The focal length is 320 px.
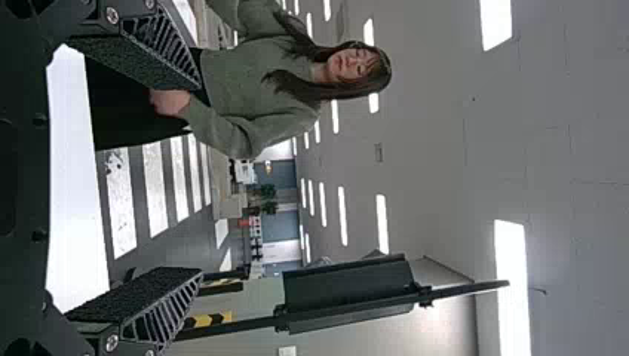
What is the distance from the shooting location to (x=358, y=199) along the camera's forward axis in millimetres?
5680

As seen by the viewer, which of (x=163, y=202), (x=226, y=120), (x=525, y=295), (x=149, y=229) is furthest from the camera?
(x=163, y=202)

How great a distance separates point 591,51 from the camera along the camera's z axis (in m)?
1.514

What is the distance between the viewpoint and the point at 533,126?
6.150 feet

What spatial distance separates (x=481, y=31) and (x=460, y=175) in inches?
42.85

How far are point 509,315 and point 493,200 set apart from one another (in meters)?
0.788

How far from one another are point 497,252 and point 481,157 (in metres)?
0.691

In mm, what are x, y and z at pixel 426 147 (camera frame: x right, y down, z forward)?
(1055, -287, 3178)

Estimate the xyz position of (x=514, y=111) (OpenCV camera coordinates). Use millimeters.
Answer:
(1228, -409, 2021)

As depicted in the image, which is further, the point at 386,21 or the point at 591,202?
the point at 386,21

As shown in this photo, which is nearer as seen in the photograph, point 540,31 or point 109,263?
point 540,31

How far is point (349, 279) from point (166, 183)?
2.744m

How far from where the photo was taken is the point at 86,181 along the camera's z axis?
67.5 cm

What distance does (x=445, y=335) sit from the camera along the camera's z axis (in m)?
2.560

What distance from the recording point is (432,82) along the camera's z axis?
2.979m

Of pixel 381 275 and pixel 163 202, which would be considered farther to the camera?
pixel 163 202

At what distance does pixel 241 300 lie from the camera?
2676mm

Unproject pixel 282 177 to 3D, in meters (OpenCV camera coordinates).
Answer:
(-1.240, 0.020, 10.854)

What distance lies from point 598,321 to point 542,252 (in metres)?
0.405

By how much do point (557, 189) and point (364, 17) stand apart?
379.1 centimetres

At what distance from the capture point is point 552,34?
66.98 inches

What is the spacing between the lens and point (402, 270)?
1808 mm

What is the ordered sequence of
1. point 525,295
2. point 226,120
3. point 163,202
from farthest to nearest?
point 163,202, point 525,295, point 226,120
